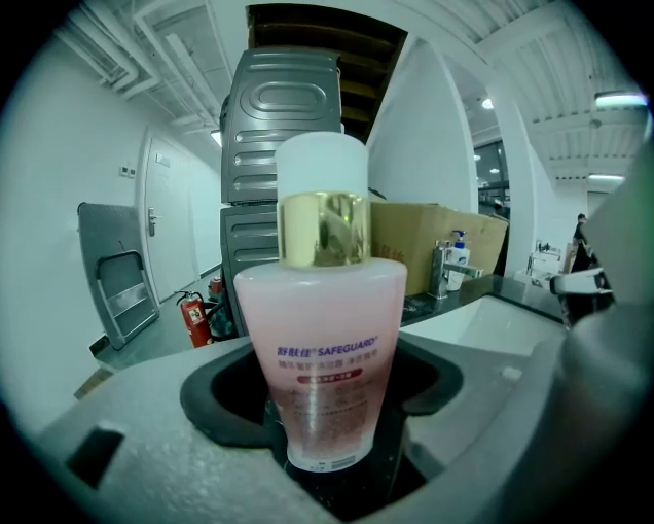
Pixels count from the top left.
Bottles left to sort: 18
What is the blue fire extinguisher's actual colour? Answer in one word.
Red

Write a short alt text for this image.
Wide-angle view of a pink Safeguard bottle near a sink in a white room.

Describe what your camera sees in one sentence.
A pink Safeguard bottle with a white and gold top stands right in front of me, with a sink, a cardboard box, stacked grey panelled units and a red fire extinguisher behind it in a white-walled room.

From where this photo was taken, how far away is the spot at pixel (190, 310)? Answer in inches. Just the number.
25.4

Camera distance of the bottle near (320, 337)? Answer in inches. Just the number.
1.8

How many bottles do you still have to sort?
18 bottles

